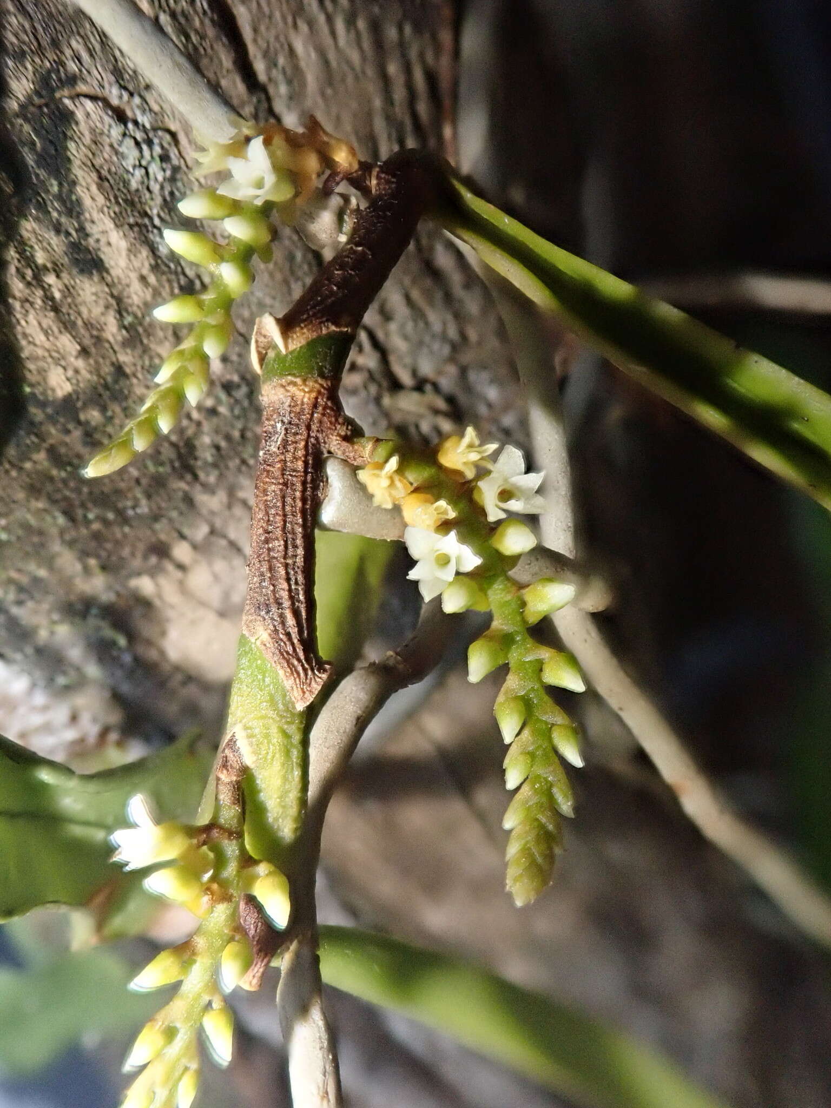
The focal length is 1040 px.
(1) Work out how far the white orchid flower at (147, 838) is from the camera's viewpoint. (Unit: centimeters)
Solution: About 7.1 cm.
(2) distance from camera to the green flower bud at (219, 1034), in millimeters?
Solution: About 71 mm.
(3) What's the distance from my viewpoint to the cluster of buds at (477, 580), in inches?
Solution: About 3.1 in.
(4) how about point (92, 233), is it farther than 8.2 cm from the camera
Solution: Yep.
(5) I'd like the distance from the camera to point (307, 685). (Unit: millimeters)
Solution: About 83 mm.
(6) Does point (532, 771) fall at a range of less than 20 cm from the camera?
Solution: Yep.
